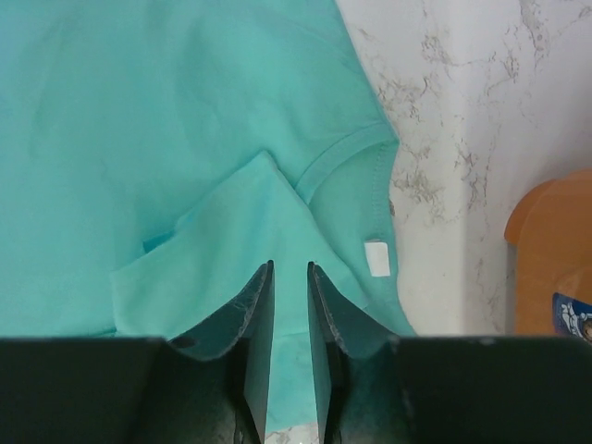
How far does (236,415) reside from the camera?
0.200 feet

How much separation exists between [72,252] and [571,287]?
0.326 metres

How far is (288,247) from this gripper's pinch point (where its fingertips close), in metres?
0.122

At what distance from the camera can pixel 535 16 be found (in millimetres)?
277

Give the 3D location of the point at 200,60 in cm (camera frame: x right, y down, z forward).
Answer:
(-6.5, -11.2, 24.7)

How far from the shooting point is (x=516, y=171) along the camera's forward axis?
28.9cm

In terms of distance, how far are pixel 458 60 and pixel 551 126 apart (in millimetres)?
96

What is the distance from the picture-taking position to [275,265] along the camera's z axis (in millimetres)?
271

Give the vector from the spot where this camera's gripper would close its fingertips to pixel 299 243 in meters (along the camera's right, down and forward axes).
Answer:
(0.006, -0.005, 0.123)

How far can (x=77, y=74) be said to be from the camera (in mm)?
238

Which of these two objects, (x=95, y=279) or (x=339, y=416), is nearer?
(x=339, y=416)

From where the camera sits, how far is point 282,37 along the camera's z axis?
0.830 feet

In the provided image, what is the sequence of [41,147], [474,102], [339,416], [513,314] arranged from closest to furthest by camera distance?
[339,416], [41,147], [474,102], [513,314]

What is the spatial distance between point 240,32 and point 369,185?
0.142m

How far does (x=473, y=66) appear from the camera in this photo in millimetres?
274

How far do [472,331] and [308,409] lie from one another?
15.0 cm

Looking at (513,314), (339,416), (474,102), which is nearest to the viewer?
(339,416)

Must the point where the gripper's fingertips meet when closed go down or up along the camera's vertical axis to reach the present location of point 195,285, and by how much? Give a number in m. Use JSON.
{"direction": "down", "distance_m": 0.025}

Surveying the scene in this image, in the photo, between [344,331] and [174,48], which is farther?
[174,48]

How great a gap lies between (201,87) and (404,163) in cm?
15.9

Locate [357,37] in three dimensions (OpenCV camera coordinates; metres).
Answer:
(0.046, -0.134, 0.260)

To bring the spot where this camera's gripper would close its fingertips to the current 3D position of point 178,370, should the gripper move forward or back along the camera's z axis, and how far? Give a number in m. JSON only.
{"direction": "back", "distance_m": 0.112}

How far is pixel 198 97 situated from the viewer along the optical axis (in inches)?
9.84

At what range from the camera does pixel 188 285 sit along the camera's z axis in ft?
0.865

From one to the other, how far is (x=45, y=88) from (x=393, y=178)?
0.818ft

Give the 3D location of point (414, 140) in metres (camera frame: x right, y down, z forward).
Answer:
(0.092, -0.063, 0.275)
